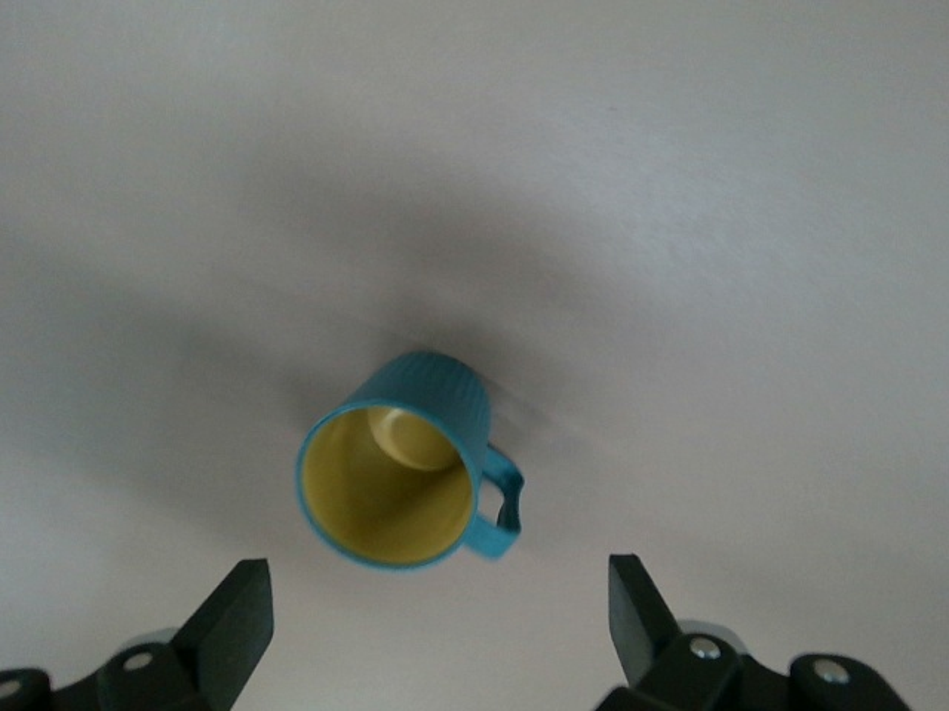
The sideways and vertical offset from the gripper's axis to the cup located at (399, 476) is 3 centimetres to the left and 3 centimetres down.
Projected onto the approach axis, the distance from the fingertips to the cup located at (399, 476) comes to 16 centimetres.
